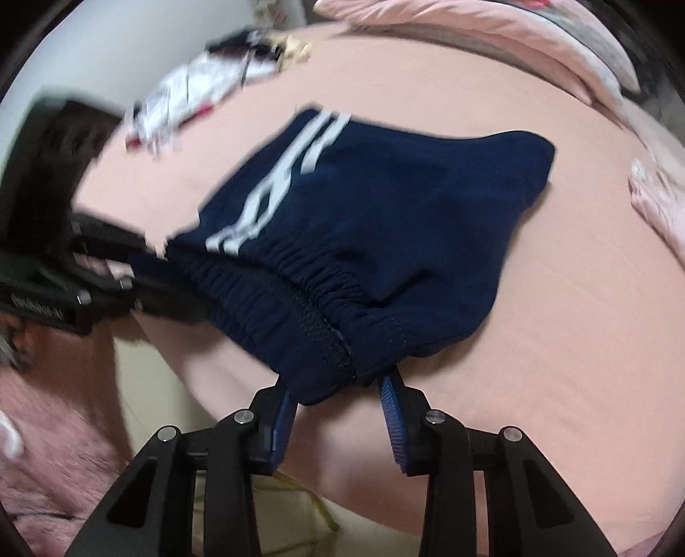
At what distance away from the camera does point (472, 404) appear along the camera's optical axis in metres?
0.125

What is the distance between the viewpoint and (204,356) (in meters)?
0.161

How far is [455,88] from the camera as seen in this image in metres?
0.285

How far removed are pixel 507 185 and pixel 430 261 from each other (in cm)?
10.0

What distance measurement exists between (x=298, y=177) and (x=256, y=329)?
123 millimetres

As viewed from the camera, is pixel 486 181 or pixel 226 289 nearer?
pixel 226 289

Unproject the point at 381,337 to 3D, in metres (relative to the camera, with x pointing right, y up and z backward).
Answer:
(0.017, -0.018, -0.111)

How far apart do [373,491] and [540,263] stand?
0.616ft

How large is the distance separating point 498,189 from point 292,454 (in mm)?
220

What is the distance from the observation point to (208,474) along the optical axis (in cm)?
4.7

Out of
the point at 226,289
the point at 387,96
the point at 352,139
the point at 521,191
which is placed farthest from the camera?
the point at 387,96

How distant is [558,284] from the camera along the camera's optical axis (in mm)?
143

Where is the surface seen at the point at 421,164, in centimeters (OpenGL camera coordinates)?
(6.0, 9.9, -17.3)

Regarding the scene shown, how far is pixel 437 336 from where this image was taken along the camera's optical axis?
0.383 feet

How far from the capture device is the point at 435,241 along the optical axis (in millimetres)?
144

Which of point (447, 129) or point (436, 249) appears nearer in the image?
point (436, 249)

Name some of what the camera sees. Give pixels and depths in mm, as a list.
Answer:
- shorts (407, 206): 159 mm

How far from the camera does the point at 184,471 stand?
0.174 ft
